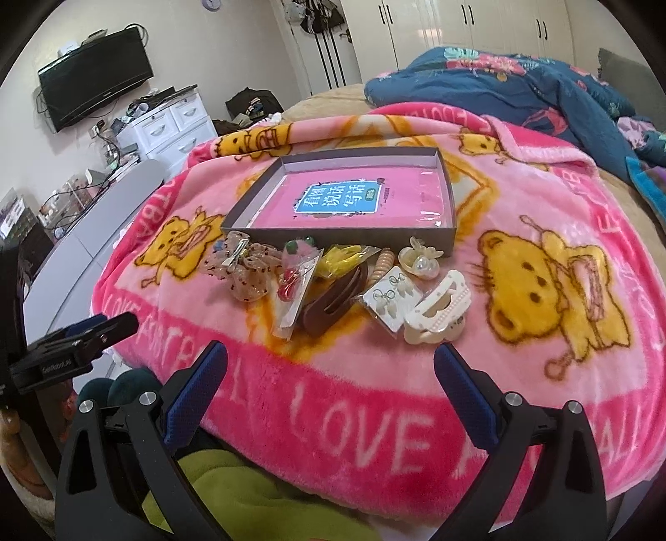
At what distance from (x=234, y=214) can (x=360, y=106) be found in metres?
0.821

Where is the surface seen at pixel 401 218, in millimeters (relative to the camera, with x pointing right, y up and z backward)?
(91, 72, -318)

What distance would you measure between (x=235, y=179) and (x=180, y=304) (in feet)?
1.155

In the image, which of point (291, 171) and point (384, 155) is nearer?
point (384, 155)

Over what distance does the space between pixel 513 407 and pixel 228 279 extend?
274mm

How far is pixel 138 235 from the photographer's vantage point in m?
0.445

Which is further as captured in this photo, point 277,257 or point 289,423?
point 277,257

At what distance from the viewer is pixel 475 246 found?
10.49 inches

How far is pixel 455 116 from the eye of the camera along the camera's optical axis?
1.470 ft

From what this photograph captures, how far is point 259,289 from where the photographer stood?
271mm

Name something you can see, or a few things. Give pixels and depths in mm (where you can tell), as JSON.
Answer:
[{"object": "earring card", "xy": [391, 302], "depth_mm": 210}, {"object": "blue floral quilt", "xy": [520, 88]}, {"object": "TV", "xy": [96, 83]}, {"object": "dotted bow clip", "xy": [246, 266], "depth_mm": 266}, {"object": "shallow grey box", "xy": [451, 217]}]

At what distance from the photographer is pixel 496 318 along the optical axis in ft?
0.648

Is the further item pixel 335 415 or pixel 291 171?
pixel 291 171

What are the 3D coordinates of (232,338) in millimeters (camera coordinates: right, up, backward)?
(-103, -68, -246)

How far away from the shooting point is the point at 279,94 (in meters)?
2.487

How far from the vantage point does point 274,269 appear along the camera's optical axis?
28.6cm

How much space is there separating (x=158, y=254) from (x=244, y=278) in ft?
0.902

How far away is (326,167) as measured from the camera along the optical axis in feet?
1.502
